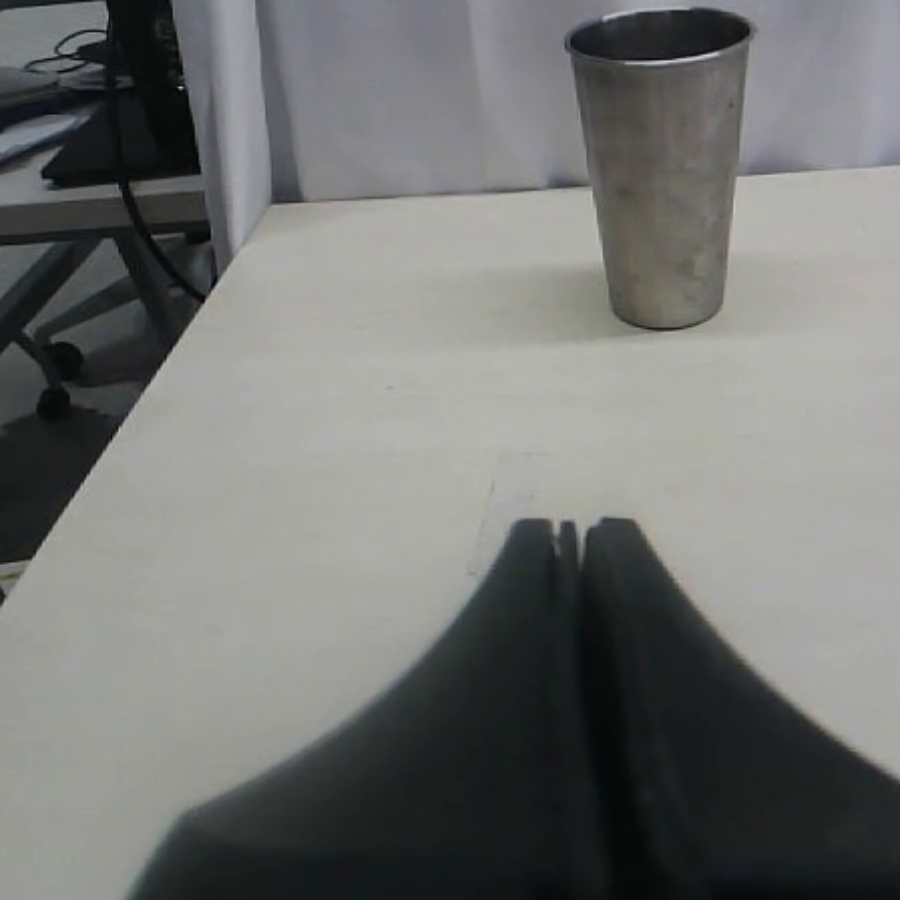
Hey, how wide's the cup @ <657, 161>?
Approximately 7.2 cm.

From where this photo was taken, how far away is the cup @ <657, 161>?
Approximately 45.8 cm.

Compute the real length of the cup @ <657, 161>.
Approximately 15.9 cm.

